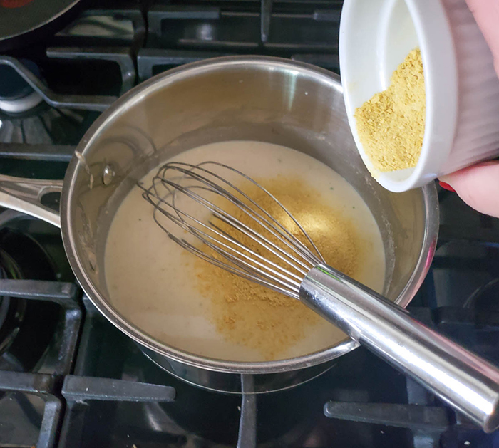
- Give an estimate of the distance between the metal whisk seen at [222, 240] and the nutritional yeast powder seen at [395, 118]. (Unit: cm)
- Roughly 11.7 cm.
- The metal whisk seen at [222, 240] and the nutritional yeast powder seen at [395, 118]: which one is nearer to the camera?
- The nutritional yeast powder.
